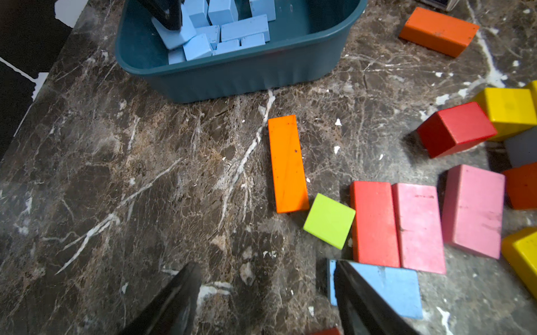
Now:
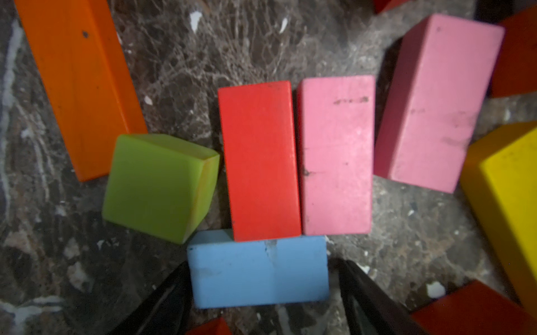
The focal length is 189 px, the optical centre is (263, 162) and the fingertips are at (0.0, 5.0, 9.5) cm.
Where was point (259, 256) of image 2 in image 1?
[374, 275]
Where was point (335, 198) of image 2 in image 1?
[420, 247]
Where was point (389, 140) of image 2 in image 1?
[449, 221]
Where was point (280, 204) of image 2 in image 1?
[386, 245]
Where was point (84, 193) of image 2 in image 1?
[264, 221]
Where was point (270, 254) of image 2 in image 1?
[381, 275]
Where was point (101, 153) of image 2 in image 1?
[291, 200]
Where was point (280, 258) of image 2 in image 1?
[387, 280]
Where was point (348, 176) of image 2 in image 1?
[427, 236]
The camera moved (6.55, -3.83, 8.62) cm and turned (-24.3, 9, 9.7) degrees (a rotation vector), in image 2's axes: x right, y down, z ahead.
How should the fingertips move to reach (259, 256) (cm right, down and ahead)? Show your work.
Match in image 1: (374, 275)
Lens distortion: small
Without the rotation = (374, 275) rotated by (24.3, -9, -9.7) degrees = (335, 166)
Disparity in y = 166 - 256 = -90 px
Pixels from centre = 166 - 162 = 4 px
Depth = (focal length * move down - pixels from centre * move ahead) / disparity = (189 * (-3.83) - 4 * 8.62) / (-90) = (-723.87 - 34.48) / (-90) = -758.35 / (-90) = 8.4 cm
Right of the camera ≈ -0.2 cm
Down from the camera ≈ 3.9 cm
From the fingertips = (right, down, depth) - fingertips = (-0.2, 3.9, 8.4) - (0.0, 5.0, 9.5) = (-0.2, -1.1, -1.1) cm
Between the fingers? maybe
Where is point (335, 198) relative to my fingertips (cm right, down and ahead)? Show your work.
Match in image 1: (420, 247)
Lens distortion: small, but non-square pixels can throw off triangulation
Depth by eye ≈ 7.8 cm
Right of the camera = (x - centre x) * depth / focal length = (335 - 263) * 7.8 / 189 = 3.0 cm
Down from the camera = (y - centre y) * depth / focal length = (198 - 162) * 7.8 / 189 = 1.5 cm
From the fingertips = (right, down, depth) - fingertips = (3.0, 1.5, 7.8) - (0.0, 5.0, 9.5) = (3.0, -3.5, -1.7) cm
Between the fingers? no
